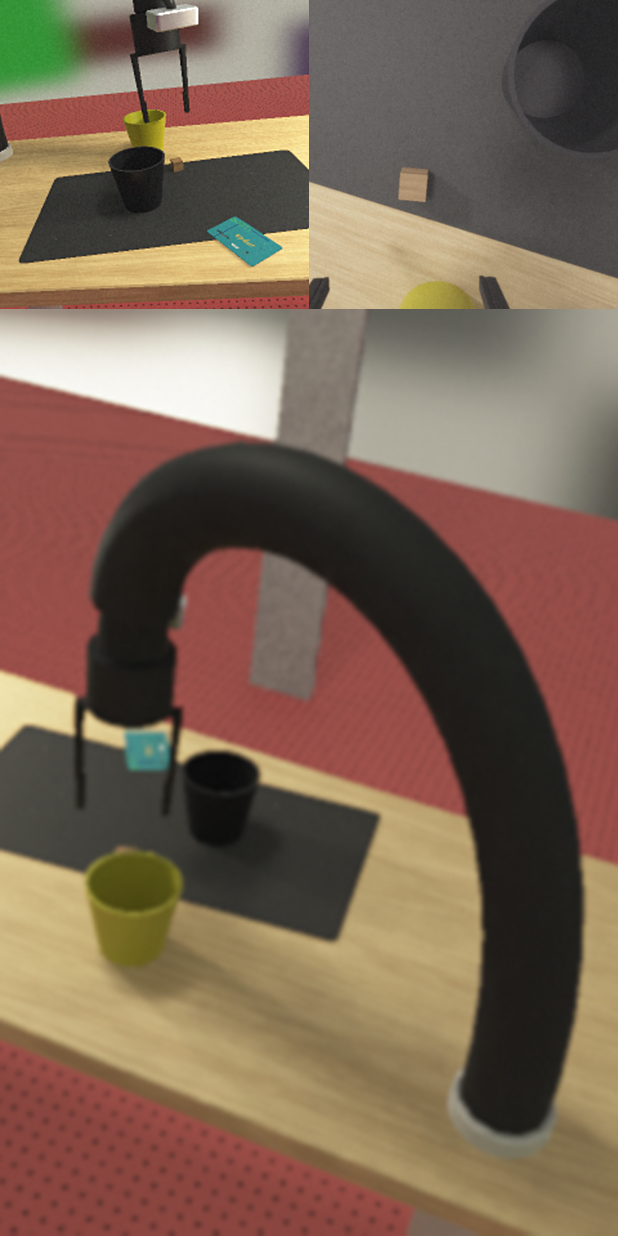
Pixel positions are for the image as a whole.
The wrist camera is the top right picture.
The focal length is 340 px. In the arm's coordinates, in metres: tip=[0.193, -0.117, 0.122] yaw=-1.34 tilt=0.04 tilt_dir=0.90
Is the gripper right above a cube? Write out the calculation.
Cube: pixel (413, 184)
Where the gripper would land: (413, 215)
Offset right in the image ≈ 0.001 m
Offset up in the image ≈ 0.031 m
Image right, in the arm's axes = (cos(yaw), sin(yaw)) = (cos(-1.34), sin(-1.34)) = (0.229, -0.973)
Image up, in the arm's axes = (-sin(yaw), cos(yaw)) = (0.973, 0.229)
Move = offset right × image right + offset up × image up = 0.001 × (0.229, -0.973) + 0.031 × (0.973, 0.229) = (0.030, 0.006) m
New position = tip + move = (0.193, -0.117) + (0.030, 0.006) = (0.223, -0.111) m
Length of the move = √(0.030² + 0.006²) = 0.031 m
Lined up (within 0.02 m)? 0.031 ≥ 0.02, so no
